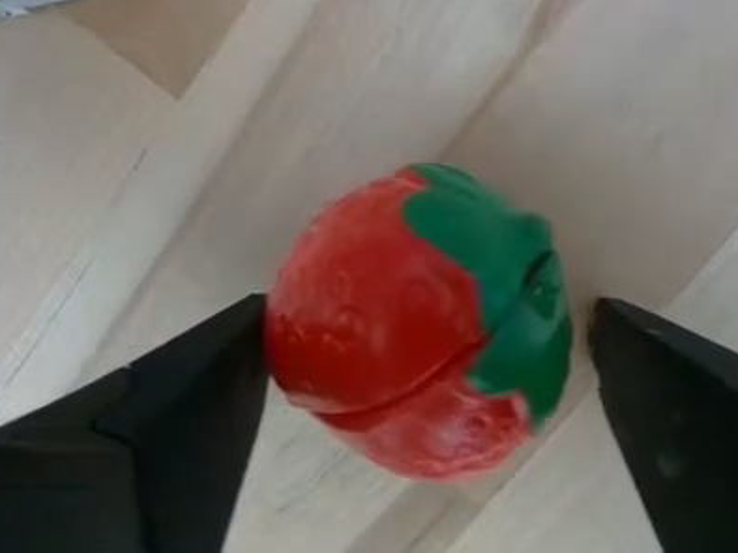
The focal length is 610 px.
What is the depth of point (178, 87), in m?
0.106
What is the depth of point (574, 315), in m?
0.103
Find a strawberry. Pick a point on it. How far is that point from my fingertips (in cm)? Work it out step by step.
Where the fingertips would meet: at (427, 327), depth ~ 11.0 cm
Strawberry: at (420, 319), depth ~ 6.9 cm
Ahead = object depth - fingertip depth = 6.9 - 11.0 = -4.1 cm
Right of the fingertips ~ -0.4 cm
Down from the fingertips ~ -0.8 cm
Distance = sqrt(ahead**2 + right**2 + down**2) = sqrt((-4.1)**2 + (-0.4)**2 + (-0.8)**2) = 4.2 cm
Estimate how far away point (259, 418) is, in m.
0.104
